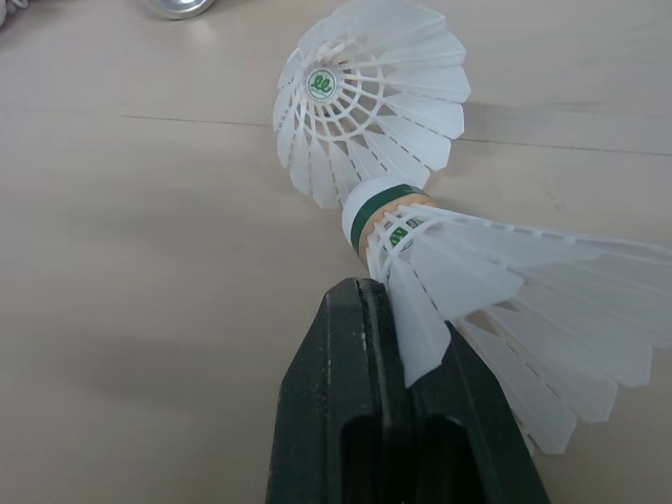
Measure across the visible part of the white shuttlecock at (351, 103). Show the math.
Actual size ≈ 6.7 cm
Opposite edges: (273, 116), (467, 84)
Apparent size = √((467 - 273)² + (116 - 84)²) = 197 px
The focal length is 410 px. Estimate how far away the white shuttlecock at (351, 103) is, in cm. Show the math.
Distance = focal length · actual size / apparent size = 410 · 6.7 / 197 = 13.9 cm
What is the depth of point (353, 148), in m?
0.149
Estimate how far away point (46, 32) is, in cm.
23.7
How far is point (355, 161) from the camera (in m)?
0.147
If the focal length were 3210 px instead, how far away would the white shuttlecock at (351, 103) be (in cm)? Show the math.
Distance = focal length · actual size / apparent size = 3210 · 6.7 / 197 = 109.2 cm
